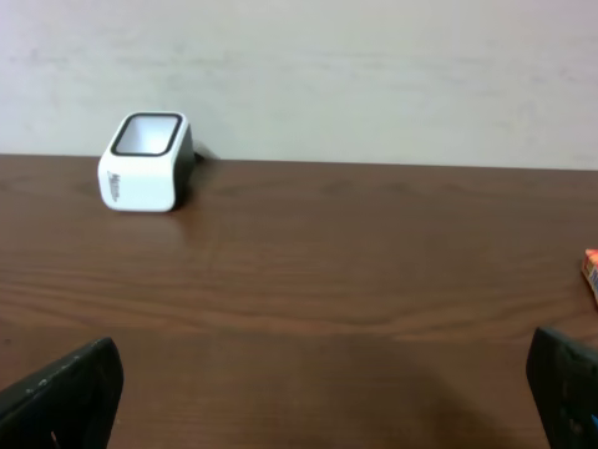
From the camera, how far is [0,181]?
56.8 cm

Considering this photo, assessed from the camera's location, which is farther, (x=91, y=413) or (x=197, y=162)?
(x=197, y=162)

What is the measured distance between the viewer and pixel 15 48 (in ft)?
1.87

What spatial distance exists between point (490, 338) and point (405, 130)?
35.8cm

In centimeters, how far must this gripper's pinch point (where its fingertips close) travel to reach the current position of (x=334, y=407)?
19.3

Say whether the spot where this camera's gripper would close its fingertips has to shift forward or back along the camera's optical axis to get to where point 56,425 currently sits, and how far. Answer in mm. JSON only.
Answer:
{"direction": "back", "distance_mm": 20}

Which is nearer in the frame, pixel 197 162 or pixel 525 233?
pixel 525 233

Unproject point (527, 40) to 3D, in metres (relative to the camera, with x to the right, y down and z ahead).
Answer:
(0.301, -0.242, 0.513)

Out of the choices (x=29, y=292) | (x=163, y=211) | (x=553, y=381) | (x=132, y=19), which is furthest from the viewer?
(x=132, y=19)

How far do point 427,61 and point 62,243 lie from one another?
497 millimetres

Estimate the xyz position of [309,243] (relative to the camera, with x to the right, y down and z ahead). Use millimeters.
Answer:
(12, 20, 429)

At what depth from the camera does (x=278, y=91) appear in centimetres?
57.0

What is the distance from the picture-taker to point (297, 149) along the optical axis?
0.61m

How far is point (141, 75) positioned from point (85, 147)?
0.16 meters

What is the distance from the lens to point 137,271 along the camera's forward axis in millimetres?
395

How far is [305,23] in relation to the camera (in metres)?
0.52

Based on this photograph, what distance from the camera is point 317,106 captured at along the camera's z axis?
0.58 m

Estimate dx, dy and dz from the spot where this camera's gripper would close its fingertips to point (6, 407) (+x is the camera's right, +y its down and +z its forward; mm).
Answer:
(-50, -5, -29)

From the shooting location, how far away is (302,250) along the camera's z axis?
42.0cm

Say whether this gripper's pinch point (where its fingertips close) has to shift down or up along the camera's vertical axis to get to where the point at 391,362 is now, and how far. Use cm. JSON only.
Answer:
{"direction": "down", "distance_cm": 6.7}

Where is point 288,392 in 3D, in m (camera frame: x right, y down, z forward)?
(-0.007, 0.114, 0.277)

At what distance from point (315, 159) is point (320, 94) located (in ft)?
0.32

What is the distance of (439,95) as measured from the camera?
0.56 meters

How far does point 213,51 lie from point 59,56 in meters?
0.22

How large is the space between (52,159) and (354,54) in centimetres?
48.2

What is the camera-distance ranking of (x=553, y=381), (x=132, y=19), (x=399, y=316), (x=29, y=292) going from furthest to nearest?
(x=132, y=19) → (x=29, y=292) → (x=399, y=316) → (x=553, y=381)

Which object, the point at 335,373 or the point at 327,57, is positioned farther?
the point at 327,57
